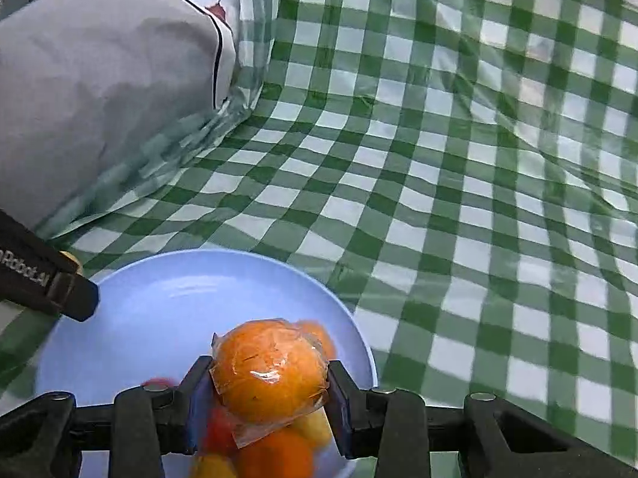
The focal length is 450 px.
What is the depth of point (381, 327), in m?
0.305
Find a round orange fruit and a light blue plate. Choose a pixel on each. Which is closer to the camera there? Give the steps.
Round orange fruit: at (269, 374), depth ~ 11.8 cm
Light blue plate: at (162, 307), depth ~ 29.7 cm
Comparison: 11.8 < 29.7
Closer to the camera: round orange fruit
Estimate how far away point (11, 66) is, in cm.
28.2
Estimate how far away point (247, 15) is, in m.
0.465
